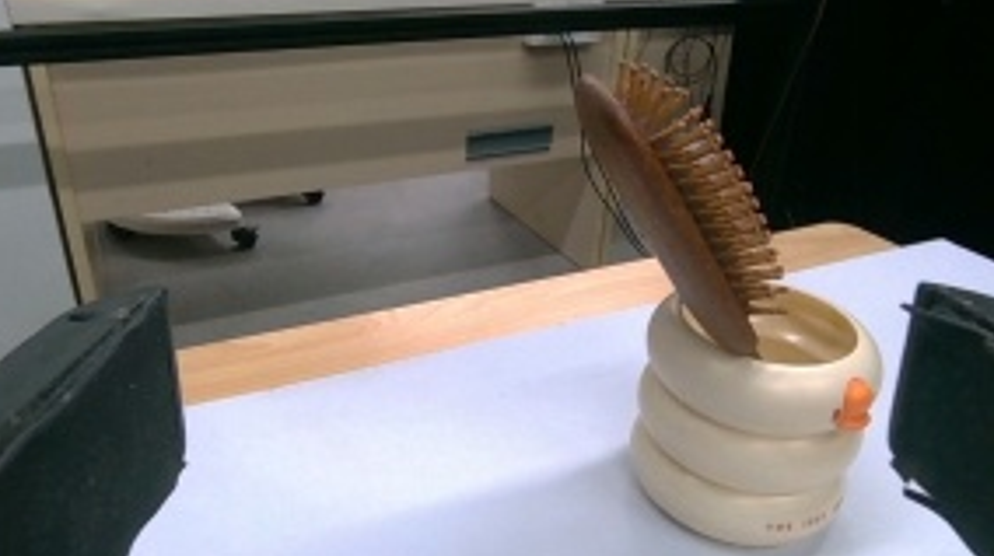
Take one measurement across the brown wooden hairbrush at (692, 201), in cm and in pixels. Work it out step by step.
Actual size ≈ 4.3 cm
Opposite edges: (642, 233), (741, 172)
Size in pixels = √((741 - 642)² + (233 - 172)²) = 116 px
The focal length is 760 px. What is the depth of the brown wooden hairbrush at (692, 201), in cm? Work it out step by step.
Depth = focal length · actual size / size in pixels = 760 · 4.3 / 116 = 28.2 cm
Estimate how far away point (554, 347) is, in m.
0.506
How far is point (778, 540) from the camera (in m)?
0.347
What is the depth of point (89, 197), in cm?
137.7
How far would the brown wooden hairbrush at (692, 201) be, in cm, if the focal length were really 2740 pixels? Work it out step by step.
Depth = focal length · actual size / size in pixels = 2740 · 4.3 / 116 = 101.6 cm
